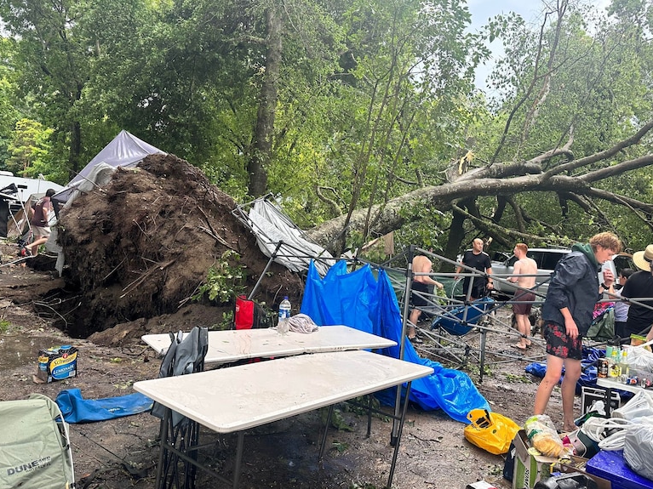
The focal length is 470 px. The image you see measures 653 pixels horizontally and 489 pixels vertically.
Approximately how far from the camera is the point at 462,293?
8958 mm

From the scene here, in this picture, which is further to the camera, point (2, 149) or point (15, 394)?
point (2, 149)

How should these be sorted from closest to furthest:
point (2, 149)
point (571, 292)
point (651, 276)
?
point (571, 292) < point (651, 276) < point (2, 149)

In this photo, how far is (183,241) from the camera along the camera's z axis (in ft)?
23.9

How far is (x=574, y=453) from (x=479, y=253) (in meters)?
5.91

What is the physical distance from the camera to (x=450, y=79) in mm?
7448

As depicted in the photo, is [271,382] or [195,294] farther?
[195,294]

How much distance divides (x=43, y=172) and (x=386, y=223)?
33.6 m

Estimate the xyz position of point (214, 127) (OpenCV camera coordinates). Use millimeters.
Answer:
(-3254, -3409, 13885)

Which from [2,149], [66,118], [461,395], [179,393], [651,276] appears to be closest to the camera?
[179,393]

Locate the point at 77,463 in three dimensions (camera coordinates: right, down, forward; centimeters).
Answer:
(-175, 154, 339)

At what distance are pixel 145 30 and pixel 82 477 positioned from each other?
36.9 ft

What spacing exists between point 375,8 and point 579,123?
8087 mm

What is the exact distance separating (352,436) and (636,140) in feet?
30.5

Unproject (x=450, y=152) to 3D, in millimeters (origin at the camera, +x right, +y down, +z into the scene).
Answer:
(2290, -1692, 8678)

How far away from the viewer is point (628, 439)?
2892 millimetres

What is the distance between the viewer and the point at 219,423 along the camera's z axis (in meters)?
2.27

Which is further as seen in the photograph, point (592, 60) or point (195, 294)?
point (592, 60)

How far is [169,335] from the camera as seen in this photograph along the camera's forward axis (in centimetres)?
373

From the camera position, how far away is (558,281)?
14.0 feet

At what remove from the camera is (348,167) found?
27.1 feet

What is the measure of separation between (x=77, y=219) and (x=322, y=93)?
6311 mm

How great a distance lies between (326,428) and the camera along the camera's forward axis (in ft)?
12.8
